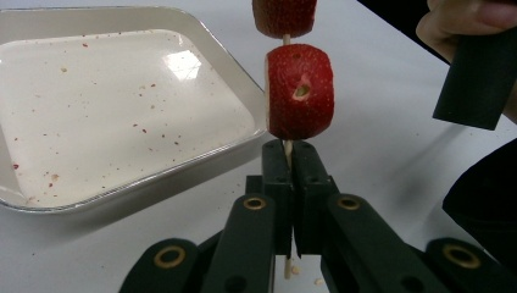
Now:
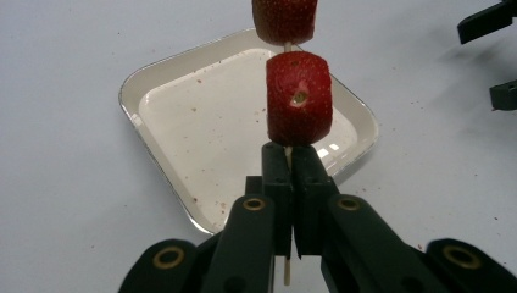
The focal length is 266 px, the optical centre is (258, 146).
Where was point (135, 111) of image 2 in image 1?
out of view
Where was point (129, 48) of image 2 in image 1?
out of view
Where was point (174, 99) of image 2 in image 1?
[44, 56]
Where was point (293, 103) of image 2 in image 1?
moved
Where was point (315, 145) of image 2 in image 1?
[201, 129]
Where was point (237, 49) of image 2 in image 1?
[144, 25]
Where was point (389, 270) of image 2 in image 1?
on the gripper
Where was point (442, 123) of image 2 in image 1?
[347, 132]
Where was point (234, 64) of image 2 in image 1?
[137, 39]
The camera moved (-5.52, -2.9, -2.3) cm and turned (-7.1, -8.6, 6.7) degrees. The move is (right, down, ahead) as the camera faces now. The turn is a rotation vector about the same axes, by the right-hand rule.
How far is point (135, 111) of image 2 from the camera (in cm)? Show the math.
In image 1: out of view, so can't triangulate
Depth ≈ 19.6 cm
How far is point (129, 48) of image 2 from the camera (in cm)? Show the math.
In image 1: out of view, so can't triangulate
Depth ≈ 23.8 cm
